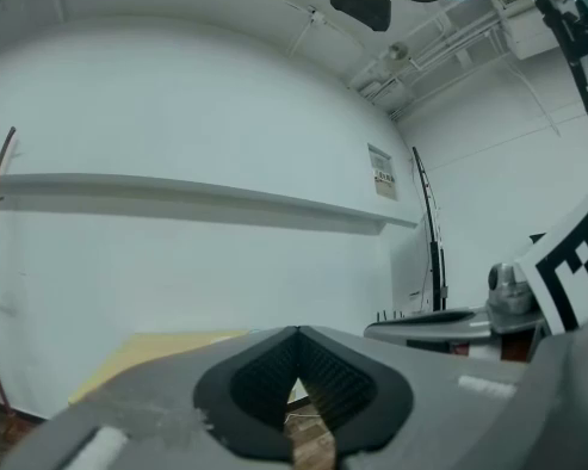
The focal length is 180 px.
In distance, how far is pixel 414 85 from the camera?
5.343 ft

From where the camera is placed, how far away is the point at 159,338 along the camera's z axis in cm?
63.8

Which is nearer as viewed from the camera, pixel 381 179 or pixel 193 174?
pixel 193 174

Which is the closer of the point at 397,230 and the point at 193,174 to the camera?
the point at 193,174

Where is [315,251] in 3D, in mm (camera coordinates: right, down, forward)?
(147, 110, 1219)

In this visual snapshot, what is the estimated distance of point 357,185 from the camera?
133.5 centimetres

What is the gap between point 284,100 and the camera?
1146 mm

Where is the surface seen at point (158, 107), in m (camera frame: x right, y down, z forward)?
(-0.743, -0.698, 0.716)

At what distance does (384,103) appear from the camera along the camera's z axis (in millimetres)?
1833

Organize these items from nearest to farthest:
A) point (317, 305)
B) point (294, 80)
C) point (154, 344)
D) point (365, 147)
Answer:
point (154, 344)
point (317, 305)
point (294, 80)
point (365, 147)

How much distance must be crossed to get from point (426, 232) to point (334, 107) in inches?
60.77

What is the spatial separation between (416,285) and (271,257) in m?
1.533

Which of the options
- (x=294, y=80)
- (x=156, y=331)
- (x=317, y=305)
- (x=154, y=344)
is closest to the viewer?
(x=154, y=344)

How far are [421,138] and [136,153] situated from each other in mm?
2678

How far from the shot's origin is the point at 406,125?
6.301 ft

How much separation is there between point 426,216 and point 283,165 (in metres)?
1.645

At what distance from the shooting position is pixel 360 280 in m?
1.379

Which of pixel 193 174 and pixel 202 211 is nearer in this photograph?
pixel 193 174

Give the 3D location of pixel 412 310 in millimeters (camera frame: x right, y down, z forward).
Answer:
(1154, 743, 1515)

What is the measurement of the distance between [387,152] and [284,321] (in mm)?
1888

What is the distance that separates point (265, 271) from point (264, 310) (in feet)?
0.745

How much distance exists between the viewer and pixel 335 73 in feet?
5.146

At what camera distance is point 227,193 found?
0.939m
